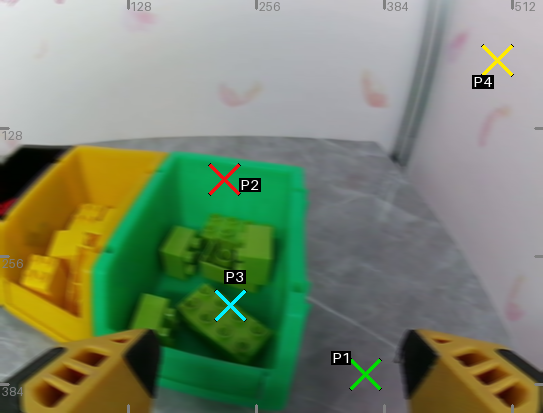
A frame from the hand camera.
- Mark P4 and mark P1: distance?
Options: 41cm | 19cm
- 41cm
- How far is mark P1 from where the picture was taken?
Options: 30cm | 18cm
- 18cm
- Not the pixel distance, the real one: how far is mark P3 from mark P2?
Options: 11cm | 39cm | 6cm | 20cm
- 11cm
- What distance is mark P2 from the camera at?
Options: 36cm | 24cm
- 24cm
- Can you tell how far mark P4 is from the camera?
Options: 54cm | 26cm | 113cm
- 26cm
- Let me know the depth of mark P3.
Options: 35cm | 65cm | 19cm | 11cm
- 19cm
